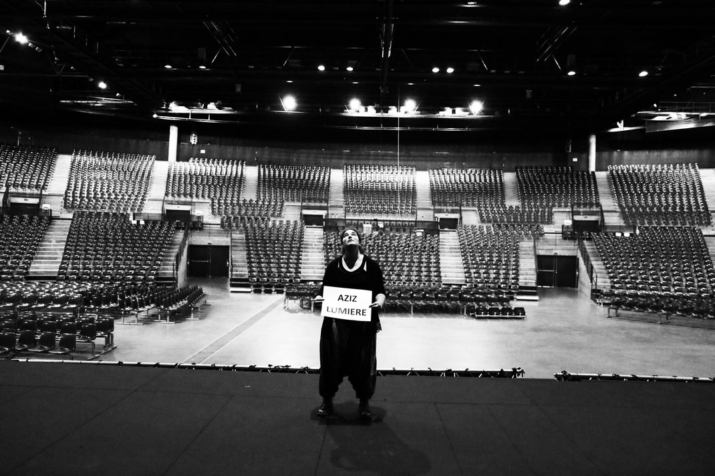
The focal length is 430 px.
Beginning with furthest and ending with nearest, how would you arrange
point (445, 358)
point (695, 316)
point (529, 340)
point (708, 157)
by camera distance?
point (708, 157) > point (695, 316) > point (529, 340) > point (445, 358)

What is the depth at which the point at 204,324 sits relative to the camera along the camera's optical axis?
34.1ft

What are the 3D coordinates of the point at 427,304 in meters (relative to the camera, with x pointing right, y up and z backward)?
(2.14, -2.03, -13.07)

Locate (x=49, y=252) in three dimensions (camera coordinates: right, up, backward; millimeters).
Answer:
(-12736, -607, -17797)

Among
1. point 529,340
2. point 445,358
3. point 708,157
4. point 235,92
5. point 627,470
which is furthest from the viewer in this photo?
point 708,157

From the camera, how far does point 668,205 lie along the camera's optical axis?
22078 mm

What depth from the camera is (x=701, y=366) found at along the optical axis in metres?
7.56

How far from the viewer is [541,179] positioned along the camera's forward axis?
24.7 meters

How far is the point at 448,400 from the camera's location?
3.66 m

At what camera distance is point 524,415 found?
336 cm

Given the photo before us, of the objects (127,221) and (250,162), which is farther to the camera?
(250,162)

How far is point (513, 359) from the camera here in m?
7.78

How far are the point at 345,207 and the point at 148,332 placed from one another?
15.4 meters

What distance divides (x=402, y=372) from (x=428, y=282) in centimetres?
1132

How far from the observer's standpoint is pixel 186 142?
26.2 m

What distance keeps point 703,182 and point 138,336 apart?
90.2 feet

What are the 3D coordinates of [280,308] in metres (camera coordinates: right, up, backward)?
(-2.39, -2.17, -13.33)

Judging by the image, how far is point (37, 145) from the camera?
23.8 meters

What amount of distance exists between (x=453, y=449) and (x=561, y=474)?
2.08ft

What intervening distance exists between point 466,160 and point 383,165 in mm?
5170

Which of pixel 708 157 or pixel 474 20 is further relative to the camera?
pixel 708 157

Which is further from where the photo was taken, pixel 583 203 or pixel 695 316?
pixel 583 203

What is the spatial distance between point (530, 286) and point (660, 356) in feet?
28.9
